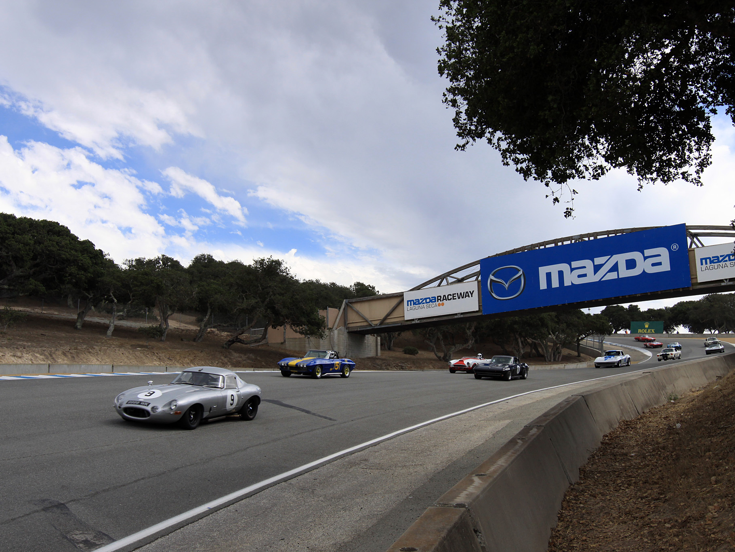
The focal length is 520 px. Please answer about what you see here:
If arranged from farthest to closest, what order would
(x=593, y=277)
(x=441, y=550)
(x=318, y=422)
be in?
(x=593, y=277)
(x=318, y=422)
(x=441, y=550)

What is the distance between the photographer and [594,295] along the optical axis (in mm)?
37754

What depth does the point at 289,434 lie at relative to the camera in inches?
397

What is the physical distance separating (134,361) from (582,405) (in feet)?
98.9

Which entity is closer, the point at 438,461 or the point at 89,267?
the point at 438,461

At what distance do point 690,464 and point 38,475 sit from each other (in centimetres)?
752

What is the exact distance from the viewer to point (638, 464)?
6774mm

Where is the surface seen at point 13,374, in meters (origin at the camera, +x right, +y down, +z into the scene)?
(-12.51, 3.49, 18.83)

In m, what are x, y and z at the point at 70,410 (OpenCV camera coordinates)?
(-6.19, 2.81, 11.09)

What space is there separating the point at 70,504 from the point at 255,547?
226 cm

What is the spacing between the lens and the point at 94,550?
4.35 m

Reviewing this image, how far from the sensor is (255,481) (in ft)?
22.1

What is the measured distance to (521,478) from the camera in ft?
15.1

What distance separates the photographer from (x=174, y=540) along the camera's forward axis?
4.67 metres

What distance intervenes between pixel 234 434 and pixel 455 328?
57336 millimetres

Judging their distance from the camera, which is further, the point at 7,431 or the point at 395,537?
the point at 7,431

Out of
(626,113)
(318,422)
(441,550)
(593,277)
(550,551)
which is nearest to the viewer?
(441,550)

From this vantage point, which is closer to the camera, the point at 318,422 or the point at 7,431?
the point at 7,431

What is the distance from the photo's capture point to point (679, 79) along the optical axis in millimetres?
8651

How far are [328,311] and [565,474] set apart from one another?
158 feet

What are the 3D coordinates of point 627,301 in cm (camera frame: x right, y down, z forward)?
(1938, 187, 3866)

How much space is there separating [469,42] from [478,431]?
765 centimetres

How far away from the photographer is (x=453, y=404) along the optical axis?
15.8m
